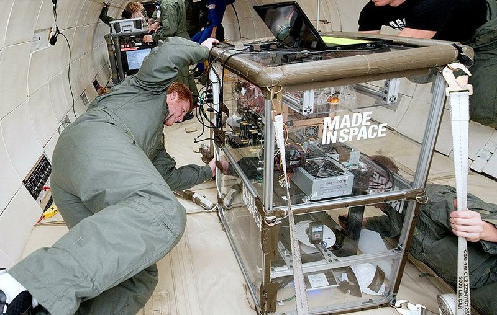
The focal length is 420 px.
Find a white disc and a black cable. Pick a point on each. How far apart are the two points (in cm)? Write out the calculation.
White disc: pixel (305, 237), depth: about 131.2 cm
Black cable: pixel (69, 74), depth: about 248.4 cm
Gap across the image: about 145.3 cm
Depth gap = 248.4 - 131.2 = 117.2 cm
Distance = sqrt(gap across the image^2 + depth gap^2) = sqrt(145.3^2 + 117.2^2) = 186.7 cm
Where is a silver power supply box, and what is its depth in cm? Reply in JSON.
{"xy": [323, 178], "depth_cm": 116.6}
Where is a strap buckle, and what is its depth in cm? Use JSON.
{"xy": [458, 80], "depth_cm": 100.1}
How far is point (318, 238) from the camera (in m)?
1.284
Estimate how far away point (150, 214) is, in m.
0.927
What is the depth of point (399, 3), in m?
1.516
